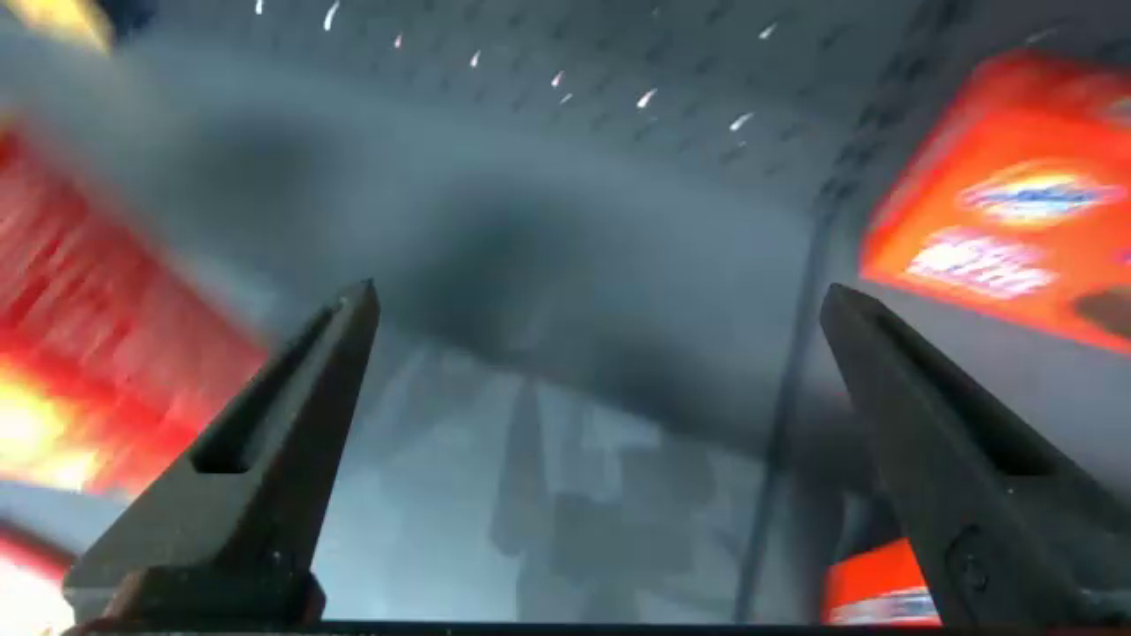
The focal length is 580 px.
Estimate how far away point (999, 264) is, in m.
0.252
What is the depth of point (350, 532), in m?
0.238
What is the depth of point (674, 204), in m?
0.309
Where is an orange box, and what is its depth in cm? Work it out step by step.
Position in the image: (999, 235)
Edges: (992, 314), (1064, 61)
Size in pixels = sqrt((1064 - 992)^2 + (314 - 61)^2) = 263 px
Physical size: about 11.0 cm
Distance from the camera = focal length * physical size / size in pixels = 580 * 11.0 / 263 = 24.3 cm
